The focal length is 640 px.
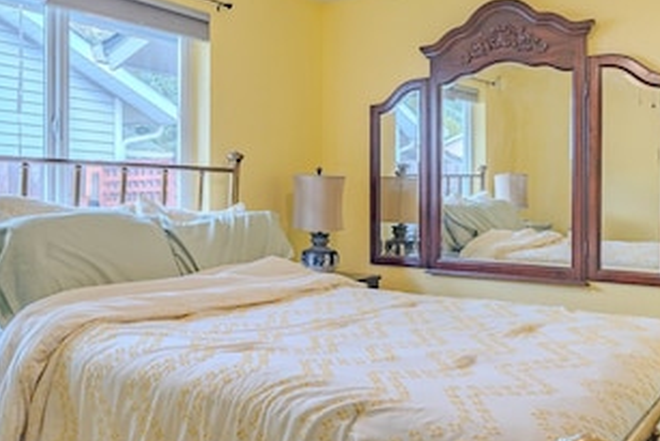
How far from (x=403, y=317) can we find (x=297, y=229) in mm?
1676

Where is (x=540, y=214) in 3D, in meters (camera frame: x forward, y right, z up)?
(3.42, 1.07, 0.04)

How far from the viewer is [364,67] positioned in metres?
4.05

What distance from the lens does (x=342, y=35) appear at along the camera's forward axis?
4.15m

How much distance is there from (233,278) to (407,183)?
1614mm

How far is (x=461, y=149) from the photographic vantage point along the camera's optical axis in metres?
3.68

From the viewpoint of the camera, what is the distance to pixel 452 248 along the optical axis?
3.73 metres

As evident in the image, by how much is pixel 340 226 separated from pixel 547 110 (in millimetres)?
1235

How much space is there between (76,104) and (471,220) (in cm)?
219

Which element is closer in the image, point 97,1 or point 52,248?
point 52,248

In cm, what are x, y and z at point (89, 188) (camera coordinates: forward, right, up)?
(284, -111, 15)

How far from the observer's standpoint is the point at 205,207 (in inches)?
135

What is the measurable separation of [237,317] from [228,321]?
80 mm

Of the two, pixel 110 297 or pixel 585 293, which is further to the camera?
pixel 585 293

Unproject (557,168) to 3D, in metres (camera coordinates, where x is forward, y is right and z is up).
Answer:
(3.35, 1.13, 0.27)

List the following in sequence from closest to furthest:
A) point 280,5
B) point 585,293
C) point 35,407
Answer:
point 35,407 → point 585,293 → point 280,5

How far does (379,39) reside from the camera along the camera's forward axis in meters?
3.98

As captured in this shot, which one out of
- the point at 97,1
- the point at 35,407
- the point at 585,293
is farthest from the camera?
the point at 585,293

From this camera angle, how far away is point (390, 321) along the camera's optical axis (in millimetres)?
2170

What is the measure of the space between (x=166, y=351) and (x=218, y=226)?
1.20 metres

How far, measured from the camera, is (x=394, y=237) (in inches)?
153

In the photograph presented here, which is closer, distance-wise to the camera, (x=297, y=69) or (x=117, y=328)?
(x=117, y=328)

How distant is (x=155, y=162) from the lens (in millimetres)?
3165
